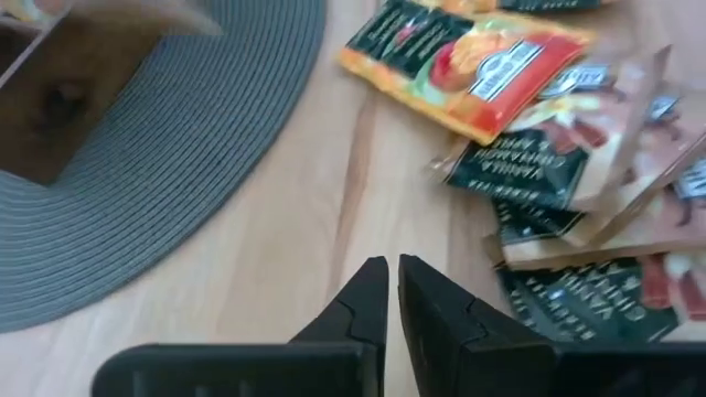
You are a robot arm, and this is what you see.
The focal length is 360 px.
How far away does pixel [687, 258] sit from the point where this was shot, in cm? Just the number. 10.3
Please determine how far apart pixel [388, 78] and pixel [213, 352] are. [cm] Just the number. 15.5
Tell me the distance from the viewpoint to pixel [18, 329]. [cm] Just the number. 18.6
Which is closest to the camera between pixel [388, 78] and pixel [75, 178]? pixel [388, 78]
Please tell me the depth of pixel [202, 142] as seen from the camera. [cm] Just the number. 20.2
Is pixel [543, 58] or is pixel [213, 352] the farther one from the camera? pixel [543, 58]
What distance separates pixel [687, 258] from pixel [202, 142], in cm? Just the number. 21.5
